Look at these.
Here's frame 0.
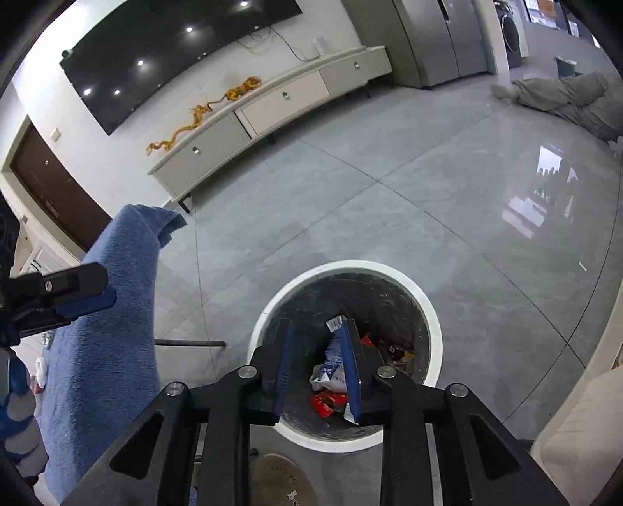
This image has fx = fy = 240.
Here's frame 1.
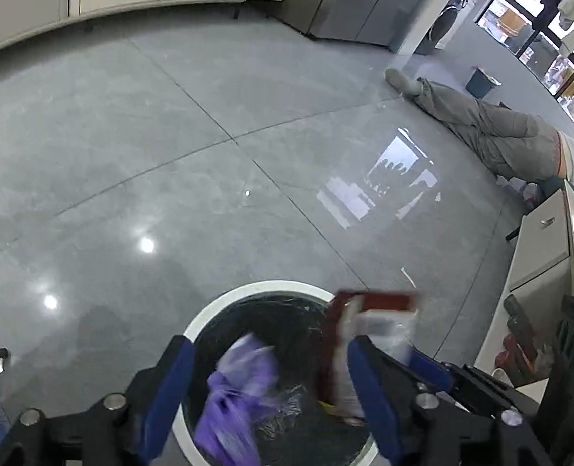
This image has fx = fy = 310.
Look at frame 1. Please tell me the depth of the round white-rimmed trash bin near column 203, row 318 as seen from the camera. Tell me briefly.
Depth: 28.4 centimeters.
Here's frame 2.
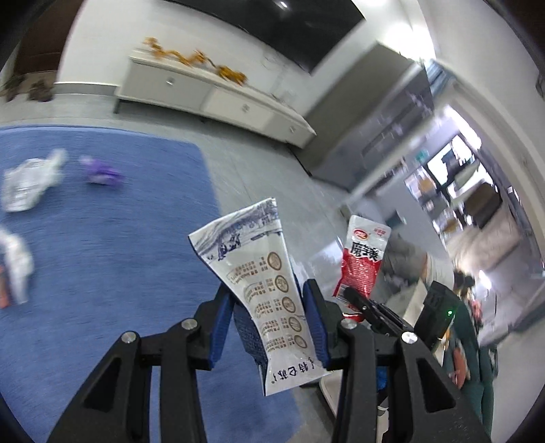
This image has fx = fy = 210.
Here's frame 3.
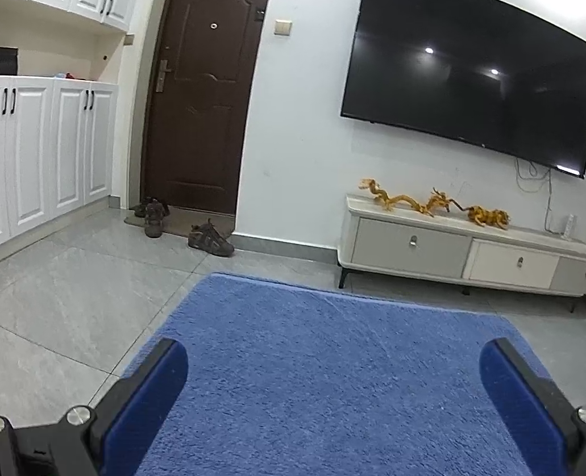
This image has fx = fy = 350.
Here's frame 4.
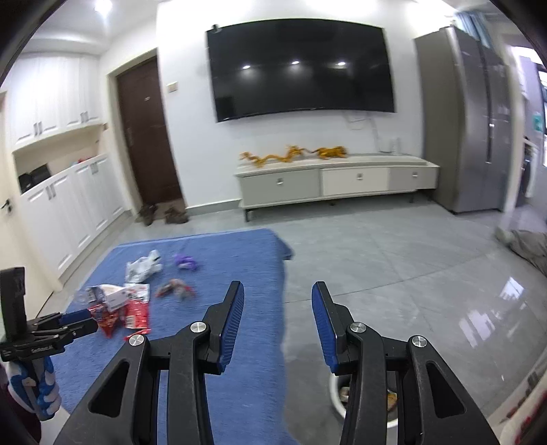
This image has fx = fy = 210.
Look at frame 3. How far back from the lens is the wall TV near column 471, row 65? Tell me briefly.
About 149.8 centimeters.
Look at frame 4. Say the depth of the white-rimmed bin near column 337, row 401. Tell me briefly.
Roughly 33.3 centimeters from the viewpoint.
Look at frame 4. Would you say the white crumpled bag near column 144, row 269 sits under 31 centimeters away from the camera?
No.
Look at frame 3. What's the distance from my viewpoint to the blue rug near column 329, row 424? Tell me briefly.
It's roughly 34.1 centimeters from the lens.
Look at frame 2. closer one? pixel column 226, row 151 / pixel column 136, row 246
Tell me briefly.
Pixel column 136, row 246 is nearer.
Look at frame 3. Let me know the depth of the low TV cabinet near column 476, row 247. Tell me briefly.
It's roughly 158.1 centimeters from the lens.
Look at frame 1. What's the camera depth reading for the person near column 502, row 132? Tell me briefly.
I'd say 132.6 centimeters.
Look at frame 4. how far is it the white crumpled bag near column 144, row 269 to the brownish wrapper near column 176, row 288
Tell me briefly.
roughly 15.1 centimeters
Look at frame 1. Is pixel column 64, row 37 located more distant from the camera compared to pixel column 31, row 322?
Yes.
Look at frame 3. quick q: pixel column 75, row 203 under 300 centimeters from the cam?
Yes.
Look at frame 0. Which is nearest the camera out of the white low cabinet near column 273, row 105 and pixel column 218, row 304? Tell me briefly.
Pixel column 218, row 304, it seems.
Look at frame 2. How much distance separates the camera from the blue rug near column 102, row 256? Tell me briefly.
19.5 centimeters from the camera.
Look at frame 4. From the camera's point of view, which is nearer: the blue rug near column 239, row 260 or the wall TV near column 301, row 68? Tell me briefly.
The nearer one is the blue rug.
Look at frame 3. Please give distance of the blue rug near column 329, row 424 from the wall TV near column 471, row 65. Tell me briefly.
Approximately 183.4 centimeters.
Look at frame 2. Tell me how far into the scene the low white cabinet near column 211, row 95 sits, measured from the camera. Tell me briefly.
The camera is 121.7 centimeters from the low white cabinet near column 211, row 95.
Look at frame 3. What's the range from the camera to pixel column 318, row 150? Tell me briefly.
The depth is 181.3 centimeters.
